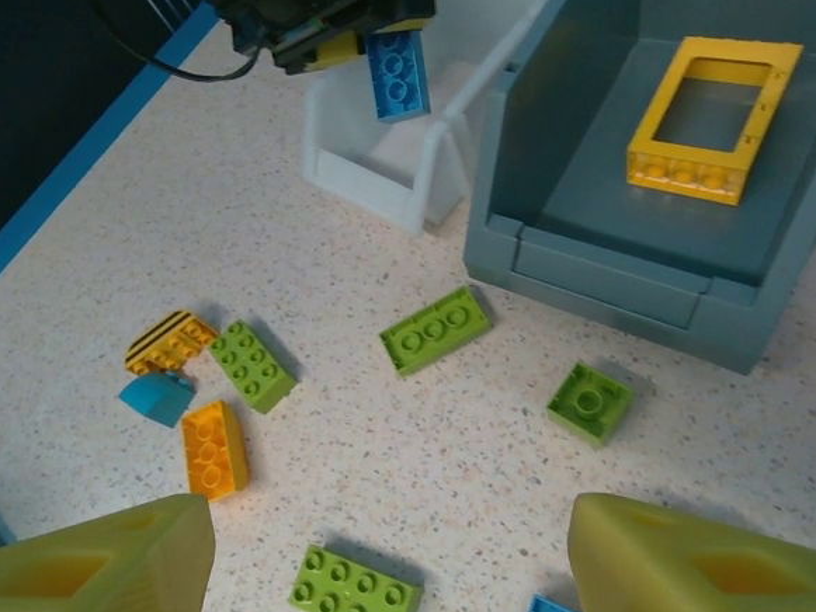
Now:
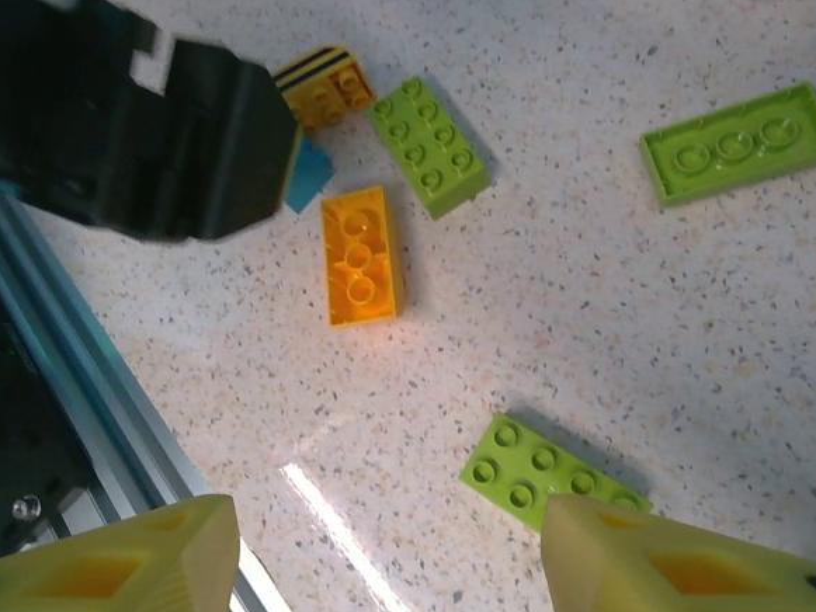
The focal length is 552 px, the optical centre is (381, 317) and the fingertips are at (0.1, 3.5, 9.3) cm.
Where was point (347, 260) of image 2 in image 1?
[201, 456]
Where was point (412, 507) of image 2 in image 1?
out of view
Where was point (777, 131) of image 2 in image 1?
[457, 315]
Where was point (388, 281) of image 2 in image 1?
[229, 466]
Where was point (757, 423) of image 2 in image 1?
[482, 512]
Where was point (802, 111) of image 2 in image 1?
[468, 301]
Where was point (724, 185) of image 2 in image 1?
[436, 355]
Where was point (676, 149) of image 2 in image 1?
[401, 338]
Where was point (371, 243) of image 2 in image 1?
[217, 441]
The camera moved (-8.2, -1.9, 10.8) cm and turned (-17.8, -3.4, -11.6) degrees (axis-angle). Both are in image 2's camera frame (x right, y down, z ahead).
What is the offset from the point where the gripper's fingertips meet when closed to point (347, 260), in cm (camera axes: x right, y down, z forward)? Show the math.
Same point in image 1: (201, 456)
Lens distortion: small
Without the rotation = (201, 456) rotated by (17.8, 3.4, 11.6) degrees = (233, 248)
Disparity in x = 233 - 347 = -114 px
Pixels from centre = 233 - 381 = -148 px
Depth = (focal length * move right - pixels from centre * move ahead) / disparity = (552 * (-8.2) - (-148) * 10.8) / (-114) = (-4526.4 - (-1598.4)) / (-114) = -2928 / (-114) = 25.7 cm
Right of the camera = (x - centre x) * depth / focal length = (347 - 381) * 25.7 / 552 = -1.6 cm
Down from the camera = (y - centre y) * depth / focal length = (260 - 317) * 25.7 / 552 = -2.7 cm
Offset = (right, down, depth) - fingertips = (-1.6, -2.7, 25.7) - (0.1, 3.5, 9.3) = (-1.7, -6.2, 16.4) cm
Between the fingers? no
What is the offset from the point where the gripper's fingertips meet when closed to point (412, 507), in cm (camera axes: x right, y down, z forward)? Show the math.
Same point in image 1: out of view, so can't triangulate
Estimated depth ~ 23.7 cm
Right of the camera = (x - centre x) * depth / focal length = (412 - 381) * 23.7 / 552 = 1.3 cm
Down from the camera = (y - centre y) * depth / focal length = (507 - 317) * 23.7 / 552 = 8.2 cm
Offset = (right, down, depth) - fingertips = (1.3, 8.2, 23.7) - (0.1, 3.5, 9.3) = (1.2, 4.7, 14.4) cm
Between the fingers? no
